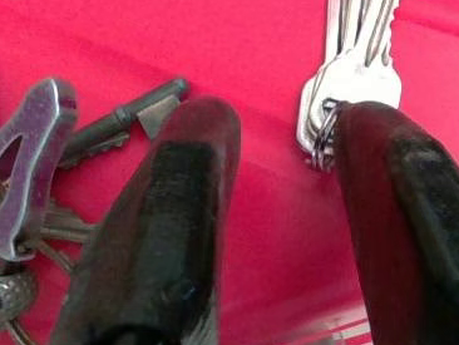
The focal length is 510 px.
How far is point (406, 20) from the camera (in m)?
0.130
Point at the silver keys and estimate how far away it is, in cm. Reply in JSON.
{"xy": [354, 69], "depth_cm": 12.2}
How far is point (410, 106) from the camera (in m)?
0.122
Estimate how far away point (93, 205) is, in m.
0.122
